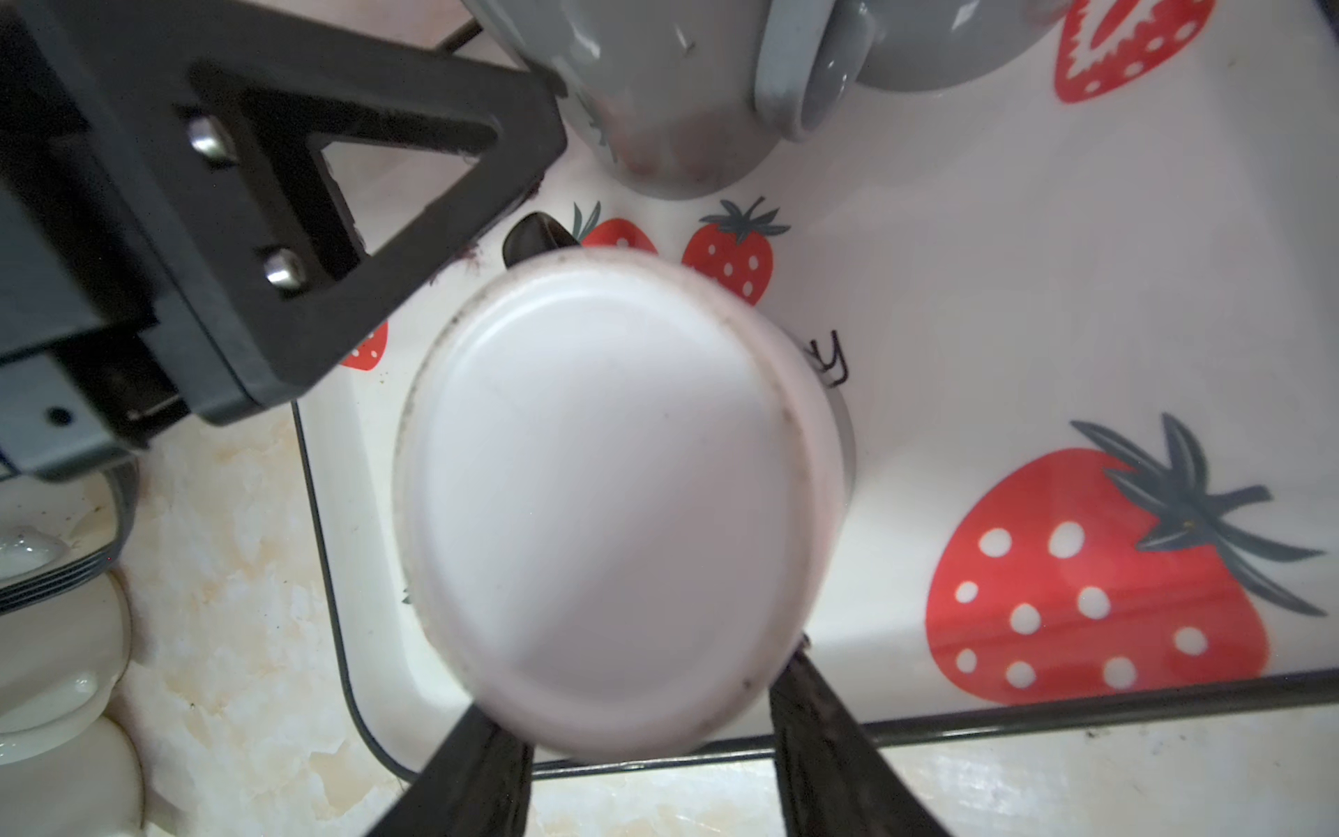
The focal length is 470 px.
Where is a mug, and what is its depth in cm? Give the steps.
Pixel: (555, 425)
Opposite edges: (520, 737), (697, 273)
Size in the image = sqrt((697 - 520)^2 + (737 - 273)^2) = 497 px
Physical size ≈ 6.8 cm
Depth = focal length * physical size / size in the image = 470 * 6.8 / 497 = 6.4 cm
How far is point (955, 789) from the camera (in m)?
0.140
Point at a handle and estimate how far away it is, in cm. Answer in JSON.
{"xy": [816, 33], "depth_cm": 10.4}
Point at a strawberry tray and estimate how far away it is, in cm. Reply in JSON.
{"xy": [1043, 251], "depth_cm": 13.2}
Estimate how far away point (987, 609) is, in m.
0.135
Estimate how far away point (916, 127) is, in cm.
14.4
